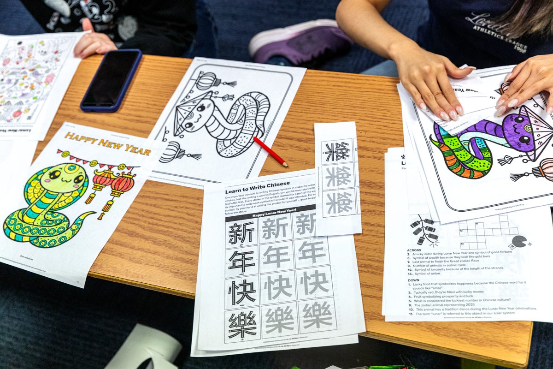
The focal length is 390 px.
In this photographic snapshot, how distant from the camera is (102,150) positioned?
0.71 metres

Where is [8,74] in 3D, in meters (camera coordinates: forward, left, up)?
(0.86, 0.59, 0.24)

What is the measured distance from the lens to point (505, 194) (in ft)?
1.81

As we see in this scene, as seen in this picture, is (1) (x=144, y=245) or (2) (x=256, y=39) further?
(2) (x=256, y=39)

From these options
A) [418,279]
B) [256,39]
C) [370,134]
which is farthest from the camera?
[256,39]

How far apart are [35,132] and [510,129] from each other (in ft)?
2.76

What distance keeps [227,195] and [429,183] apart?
308 mm

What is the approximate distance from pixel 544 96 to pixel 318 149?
0.37 meters

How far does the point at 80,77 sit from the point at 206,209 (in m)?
0.46

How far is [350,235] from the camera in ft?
1.85

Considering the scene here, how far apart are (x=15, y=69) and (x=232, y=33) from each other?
973 mm

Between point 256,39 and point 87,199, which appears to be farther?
point 256,39

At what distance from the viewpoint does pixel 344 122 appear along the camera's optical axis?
67 cm

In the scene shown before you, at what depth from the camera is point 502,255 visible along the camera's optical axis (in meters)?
0.51

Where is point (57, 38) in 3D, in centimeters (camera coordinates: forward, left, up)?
(90, 50, 34)

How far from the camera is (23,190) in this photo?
26.9 inches

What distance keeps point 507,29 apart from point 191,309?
3.26ft

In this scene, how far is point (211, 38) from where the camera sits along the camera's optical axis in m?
1.21

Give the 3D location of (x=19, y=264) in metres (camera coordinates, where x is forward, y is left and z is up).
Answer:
(0.60, 0.40, -0.12)

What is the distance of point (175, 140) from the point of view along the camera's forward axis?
0.70 m

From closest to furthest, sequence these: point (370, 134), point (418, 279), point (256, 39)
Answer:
point (418, 279) < point (370, 134) < point (256, 39)

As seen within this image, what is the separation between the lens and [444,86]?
0.65m

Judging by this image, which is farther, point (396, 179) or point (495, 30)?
point (495, 30)
